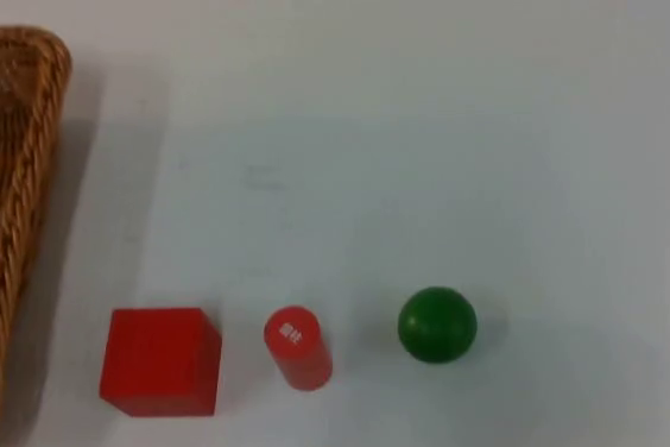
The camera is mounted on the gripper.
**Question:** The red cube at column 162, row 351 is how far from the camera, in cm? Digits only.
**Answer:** 38.1

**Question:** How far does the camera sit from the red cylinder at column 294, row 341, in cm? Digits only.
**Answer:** 36.8

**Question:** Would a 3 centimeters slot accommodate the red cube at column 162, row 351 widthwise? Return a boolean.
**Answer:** false

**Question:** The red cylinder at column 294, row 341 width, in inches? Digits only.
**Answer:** 1.1

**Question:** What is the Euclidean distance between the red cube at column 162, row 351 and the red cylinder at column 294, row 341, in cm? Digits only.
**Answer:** 7.2

